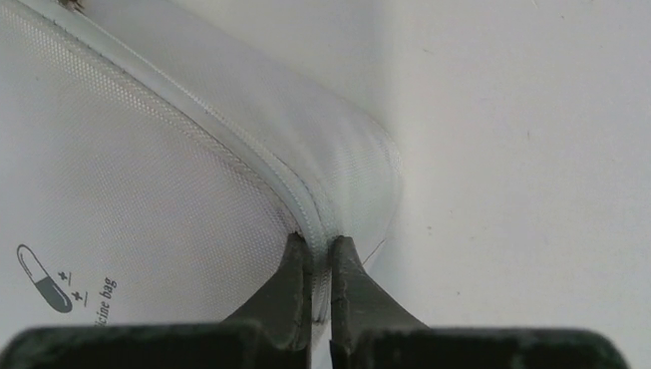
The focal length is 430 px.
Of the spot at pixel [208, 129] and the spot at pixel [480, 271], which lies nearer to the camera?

the spot at pixel [208, 129]

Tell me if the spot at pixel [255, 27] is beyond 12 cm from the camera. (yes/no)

yes

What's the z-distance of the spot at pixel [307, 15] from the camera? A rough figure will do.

roughly 21 cm

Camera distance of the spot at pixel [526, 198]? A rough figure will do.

roughly 19 cm

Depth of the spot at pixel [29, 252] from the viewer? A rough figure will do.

roughly 21 cm

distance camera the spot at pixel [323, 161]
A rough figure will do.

roughly 16 cm

